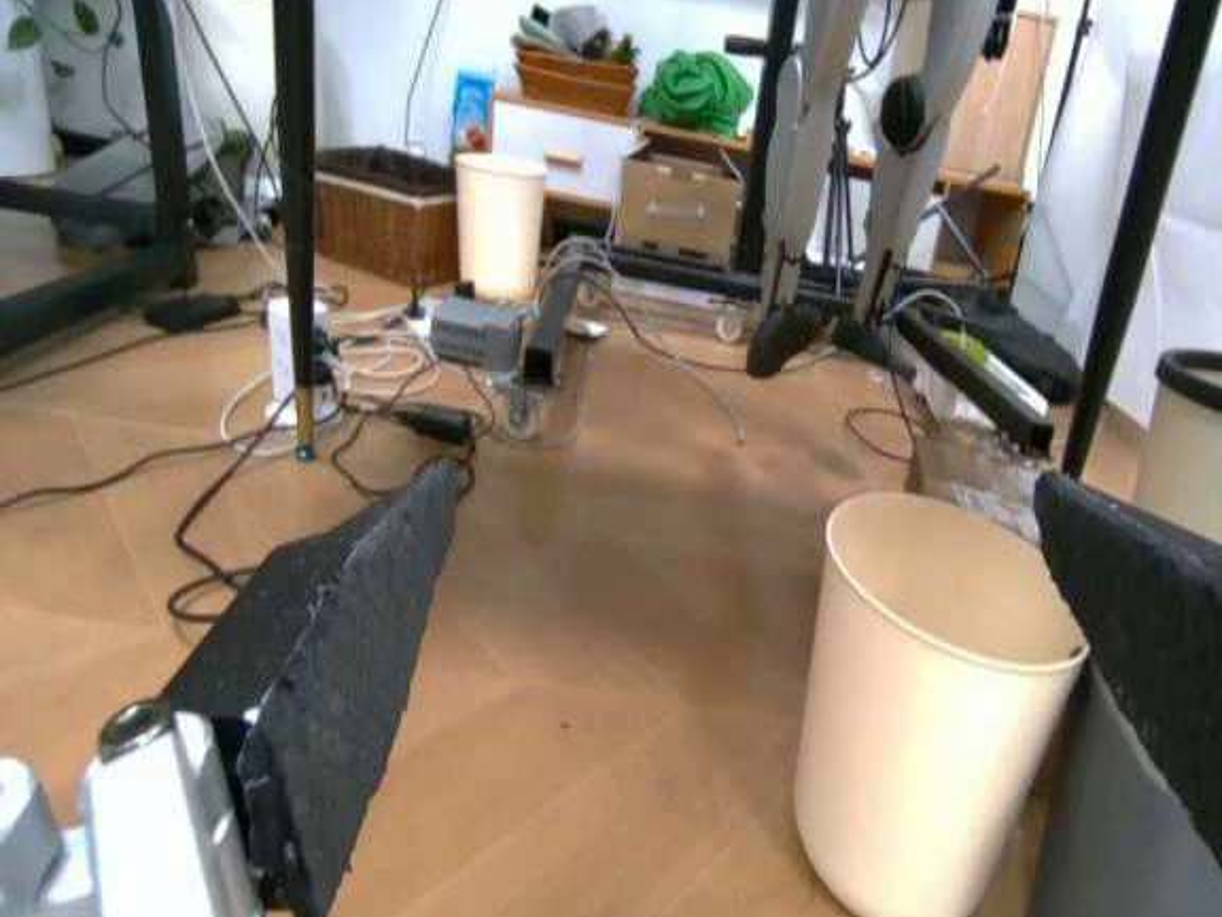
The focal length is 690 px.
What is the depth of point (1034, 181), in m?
2.313
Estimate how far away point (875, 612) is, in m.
0.527
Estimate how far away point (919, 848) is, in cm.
55.7
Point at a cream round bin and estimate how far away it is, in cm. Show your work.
Pixel: (949, 654)
Opposite edges: (807, 702), (1052, 731)
Size in the image = √((1052 - 807)² + (731 - 702)²) = 247 px
Real size ≈ 19.3 cm
Distance = focal length × real size / size in the image = 690 × 19.3 / 247 = 53.9 cm
